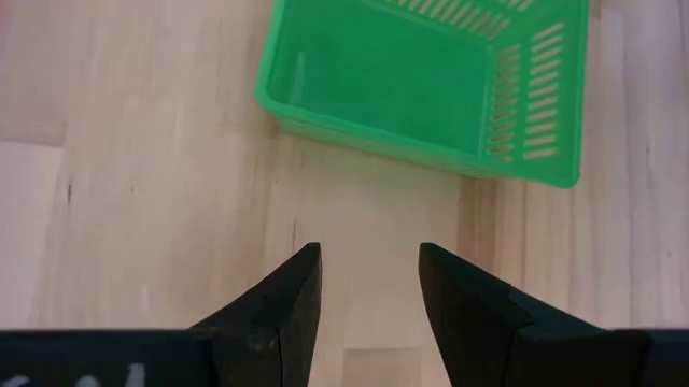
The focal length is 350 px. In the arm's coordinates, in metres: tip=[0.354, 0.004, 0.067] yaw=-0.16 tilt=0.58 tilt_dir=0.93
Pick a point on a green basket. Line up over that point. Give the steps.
Green basket: at (434, 82)
Where the gripper would land: (320, 250)
Offset right in the picture ~ 0.069 m
Offset up in the picture ~ 0.101 m
Picture right, in the arm's axes = (cos(yaw), sin(yaw)) = (cos(-0.16), sin(-0.16)) = (0.987, -0.159)
Picture up, in the arm's axes = (-sin(yaw), cos(yaw)) = (0.159, 0.987)
Move = offset right * picture right + offset up * picture up = 0.069 * (0.987, -0.159) + 0.101 * (0.159, 0.987) = (0.084, 0.089) m
Goal = tip + move = (0.354, 0.004) + (0.084, 0.089) = (0.438, 0.093) m
Distance to move = sqrt(0.084**2 + 0.089**2) = 0.122 m
Lined up already (within 0.02 m)? 0.122 >= 0.02, so no
